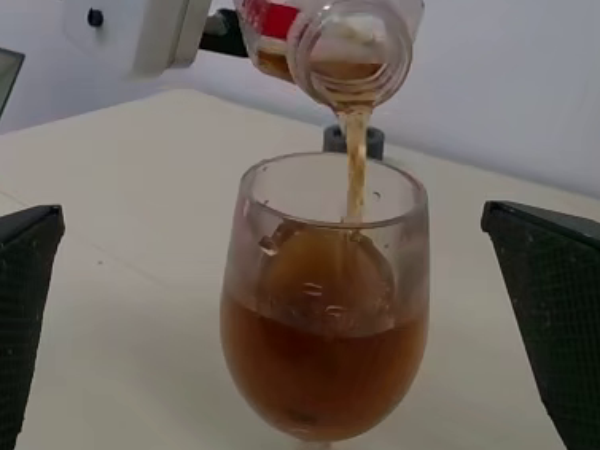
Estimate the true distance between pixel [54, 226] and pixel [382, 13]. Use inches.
5.0 inches.

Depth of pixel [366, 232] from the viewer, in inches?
7.2 inches.

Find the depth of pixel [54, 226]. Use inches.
3.7 inches.

